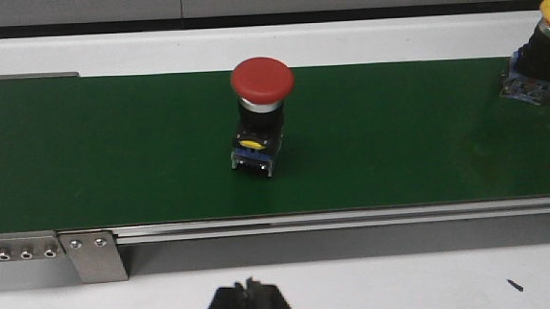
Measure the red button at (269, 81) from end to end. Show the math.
Actual size: about 3.7 cm
Endpoints: (231, 81), (293, 81)
Size in pixels = 293 - 231 = 62 px
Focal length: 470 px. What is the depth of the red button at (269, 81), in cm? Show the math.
Distance = focal length * actual size / size in pixels = 470 * 3.7 / 62 = 28.0 cm
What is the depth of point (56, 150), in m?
0.345
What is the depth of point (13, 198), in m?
0.319
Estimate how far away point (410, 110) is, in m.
0.375
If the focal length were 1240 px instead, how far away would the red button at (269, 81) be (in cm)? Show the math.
Distance = focal length * actual size / size in pixels = 1240 * 3.7 / 62 = 74.0 cm
